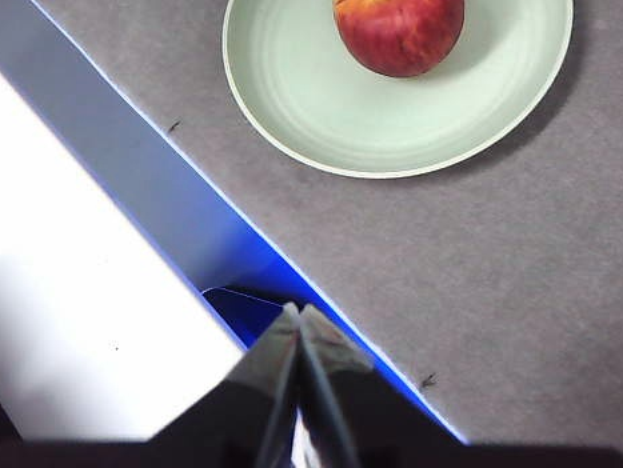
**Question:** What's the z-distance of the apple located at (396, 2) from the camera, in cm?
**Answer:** The camera is 30.0 centimeters from the apple located at (396, 2).

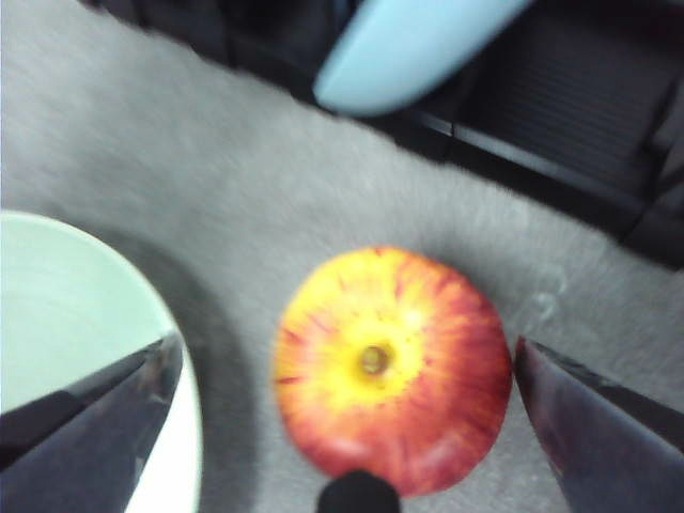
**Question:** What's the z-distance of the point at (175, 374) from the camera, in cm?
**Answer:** The camera is 12.5 centimeters from the point at (175, 374).

